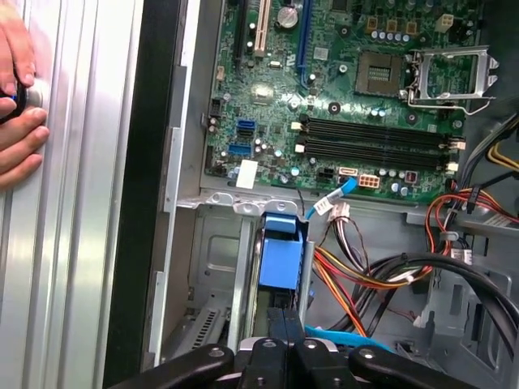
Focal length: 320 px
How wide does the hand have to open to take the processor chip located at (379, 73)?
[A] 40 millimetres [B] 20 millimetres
A
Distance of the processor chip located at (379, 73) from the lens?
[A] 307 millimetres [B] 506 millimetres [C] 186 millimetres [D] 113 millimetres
A
